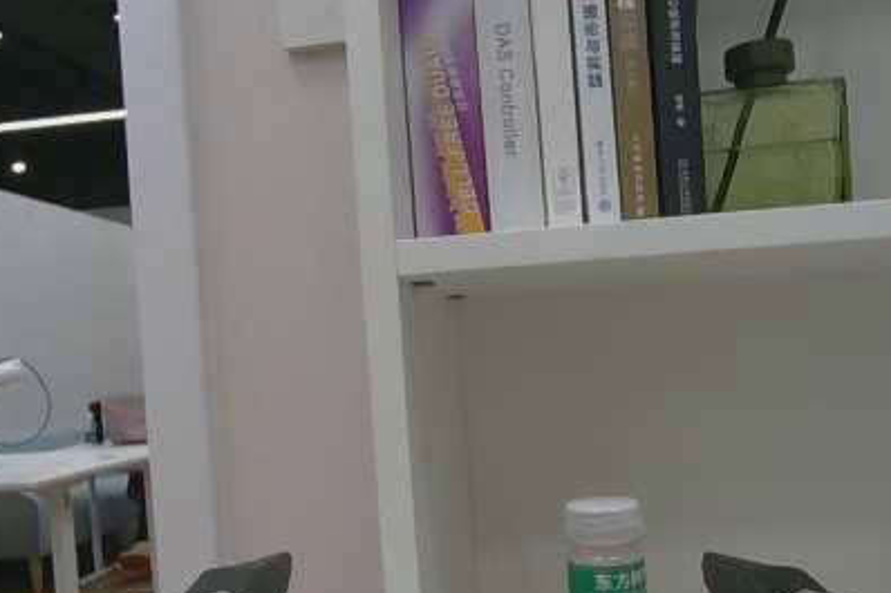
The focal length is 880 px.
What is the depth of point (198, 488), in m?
0.708
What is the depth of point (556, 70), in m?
0.479
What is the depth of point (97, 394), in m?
5.234
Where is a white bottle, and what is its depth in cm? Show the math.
Location: (605, 569)
Edges: (568, 571), (646, 568)
Apparent size = √((646 - 568)² + (571 - 568)²) = 78 px
True size ≈ 4.0 cm
Depth = focal length × true size / apparent size = 880 × 4.0 / 78 = 45.1 cm
